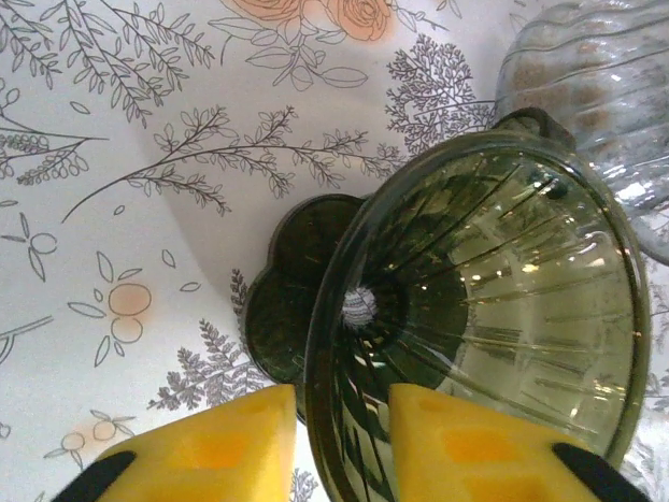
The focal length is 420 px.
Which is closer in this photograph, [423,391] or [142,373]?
[423,391]

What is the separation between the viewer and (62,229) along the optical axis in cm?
13.1

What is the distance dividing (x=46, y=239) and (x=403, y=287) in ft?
0.40

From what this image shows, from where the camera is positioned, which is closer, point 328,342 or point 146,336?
point 328,342

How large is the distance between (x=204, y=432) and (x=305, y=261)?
8.7 cm

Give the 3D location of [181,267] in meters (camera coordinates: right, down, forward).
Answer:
(-0.053, 0.006, 0.145)

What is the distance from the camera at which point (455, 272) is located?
0.15 m

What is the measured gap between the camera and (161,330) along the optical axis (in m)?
0.14

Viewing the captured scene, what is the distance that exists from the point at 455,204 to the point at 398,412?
66 mm

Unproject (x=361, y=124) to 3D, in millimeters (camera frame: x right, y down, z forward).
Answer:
(11, -53, 173)

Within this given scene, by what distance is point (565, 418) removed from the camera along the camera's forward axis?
12.6cm

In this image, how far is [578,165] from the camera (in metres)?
0.10

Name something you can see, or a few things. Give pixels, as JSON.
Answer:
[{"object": "cone", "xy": [342, 448]}]

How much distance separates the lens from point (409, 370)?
0.519 feet

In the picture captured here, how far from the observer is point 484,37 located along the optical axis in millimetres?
200

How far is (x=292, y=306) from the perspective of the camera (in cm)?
15.1

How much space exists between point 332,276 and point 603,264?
8.5 cm

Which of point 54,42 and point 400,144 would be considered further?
point 400,144
